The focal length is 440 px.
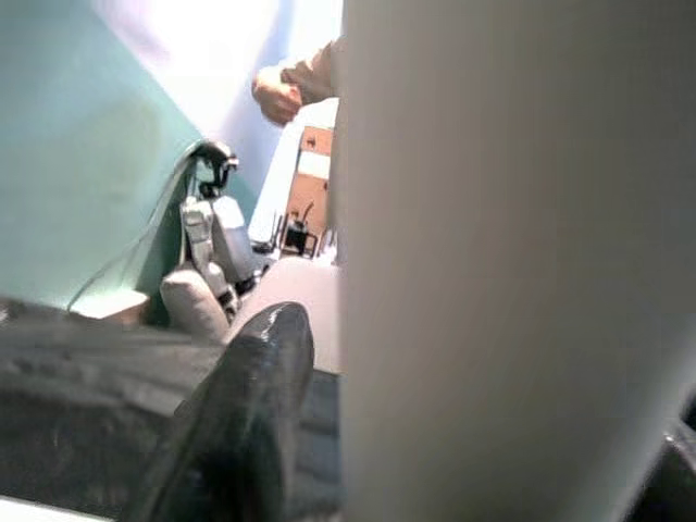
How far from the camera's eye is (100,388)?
0.391m

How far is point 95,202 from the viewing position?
0.875m

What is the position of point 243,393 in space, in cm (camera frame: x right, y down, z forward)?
(-1.7, 2.0, 6.6)

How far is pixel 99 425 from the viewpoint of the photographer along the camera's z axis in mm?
350

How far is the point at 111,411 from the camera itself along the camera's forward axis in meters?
0.367

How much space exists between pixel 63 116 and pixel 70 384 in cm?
61.3

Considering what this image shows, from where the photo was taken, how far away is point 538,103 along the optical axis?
2.80 inches

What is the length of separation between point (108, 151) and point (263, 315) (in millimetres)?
940

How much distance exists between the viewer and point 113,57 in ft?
2.740

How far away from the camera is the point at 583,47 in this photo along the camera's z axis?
65 millimetres

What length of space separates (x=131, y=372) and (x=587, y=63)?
1.512ft

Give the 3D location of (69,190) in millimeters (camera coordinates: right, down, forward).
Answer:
(-536, -128, 823)

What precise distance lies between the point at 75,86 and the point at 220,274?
0.566m

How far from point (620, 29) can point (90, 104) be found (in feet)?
3.146

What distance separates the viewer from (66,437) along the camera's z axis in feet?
1.085

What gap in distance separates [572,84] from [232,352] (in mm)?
72

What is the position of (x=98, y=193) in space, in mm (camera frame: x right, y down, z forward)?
(-512, -132, 878)

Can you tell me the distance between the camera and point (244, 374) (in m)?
0.068
